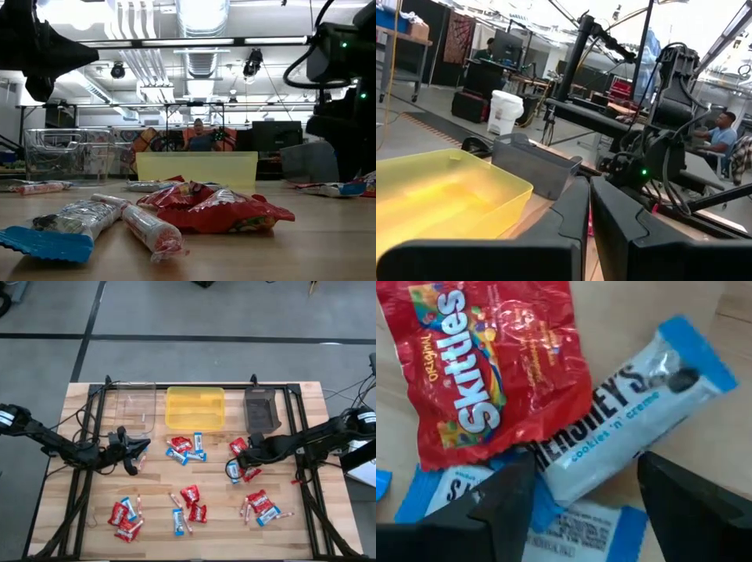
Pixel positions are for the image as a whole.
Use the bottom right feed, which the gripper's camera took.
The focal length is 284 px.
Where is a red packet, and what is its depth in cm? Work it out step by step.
Pixel: (486, 359)
Endpoints: (402, 367), (576, 330)
Size in the image = sqrt((576 - 402)^2 + (367 - 330)^2) = 178 px
True size: about 6.9 cm
Distance from the camera = focal length * true size / size in the image = 284 * 6.9 / 178 = 11.0 cm
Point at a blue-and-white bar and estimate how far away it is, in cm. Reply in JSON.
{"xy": [633, 416], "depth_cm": 10.2}
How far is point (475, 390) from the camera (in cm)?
10.7
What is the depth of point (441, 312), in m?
0.109
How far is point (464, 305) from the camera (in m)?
0.109
